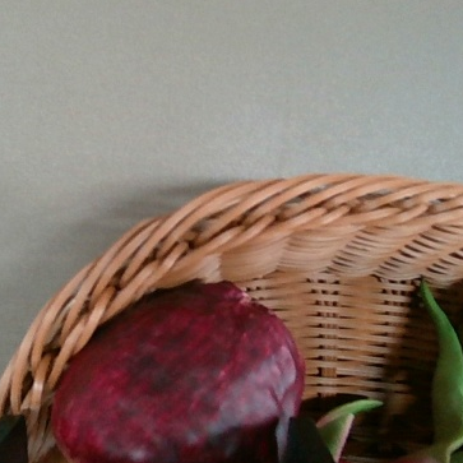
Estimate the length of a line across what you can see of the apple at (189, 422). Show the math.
Physical size ≈ 6.7 cm
Edge pixels: (51, 422), (288, 422)
Apparent size = 288 - 51 = 237 px
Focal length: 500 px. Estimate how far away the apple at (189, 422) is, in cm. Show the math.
Depth = focal length · physical size / apparent size = 500 · 6.7 / 237 = 14.1 cm
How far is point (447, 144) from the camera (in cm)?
22.9
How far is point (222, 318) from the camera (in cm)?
14.2
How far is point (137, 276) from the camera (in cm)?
14.6
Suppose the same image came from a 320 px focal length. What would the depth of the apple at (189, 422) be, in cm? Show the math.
Depth = focal length · physical size / apparent size = 320 · 6.7 / 237 = 9.0 cm
